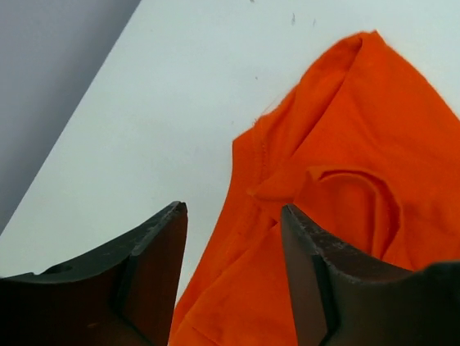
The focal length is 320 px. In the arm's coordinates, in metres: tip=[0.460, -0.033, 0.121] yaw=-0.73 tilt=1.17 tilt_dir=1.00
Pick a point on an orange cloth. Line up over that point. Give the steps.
Orange cloth: pixel (363, 146)
Spot straight below the gripper: (287, 228)
Gap right in the picture ≈ 0.062 m
Gap up in the picture ≈ 0.053 m
Picture right, in the arm's axes = (cos(yaw), sin(yaw)) = (cos(-0.73), sin(-0.73)) = (0.745, -0.667)
Picture up, in the arm's axes = (-sin(yaw), cos(yaw)) = (0.667, 0.745)
Move = gap right · picture right + gap up · picture up = 0.062 · (0.745, -0.667) + 0.053 · (0.667, 0.745) = (0.082, -0.002) m
Target = tip + move = (0.460, -0.033) + (0.082, -0.002) = (0.542, -0.035) m
Length of the move = √(0.082² + (-0.002)²) = 0.082 m
Lined up before moving (within 0.02 m)? 0.082 ≥ 0.02, so no
